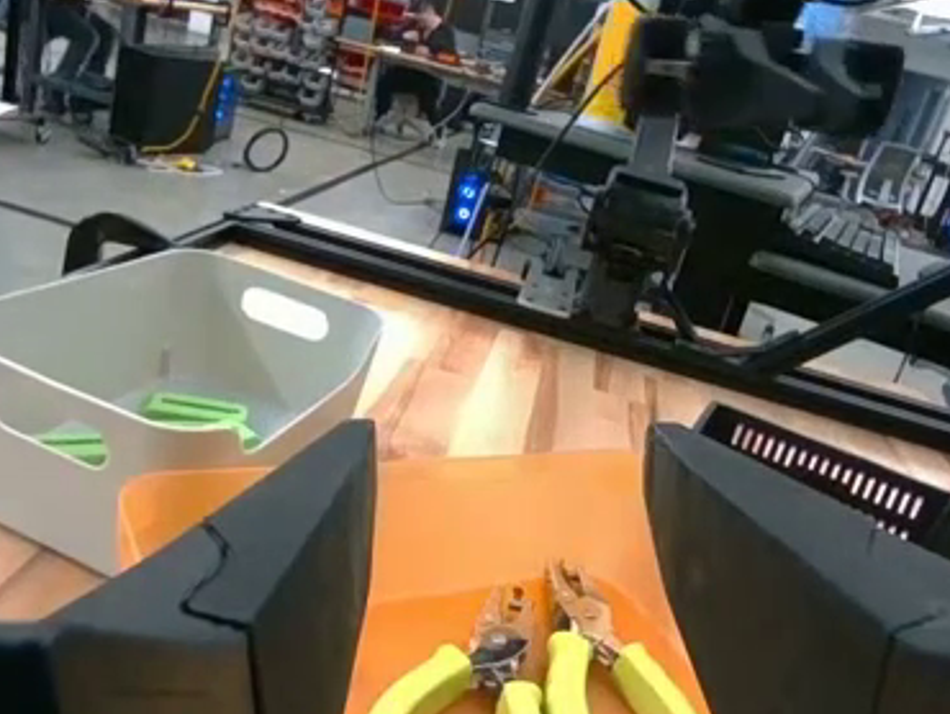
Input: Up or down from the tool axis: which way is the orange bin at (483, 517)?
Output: Down.
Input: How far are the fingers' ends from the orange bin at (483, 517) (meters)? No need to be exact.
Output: 0.29 metres.
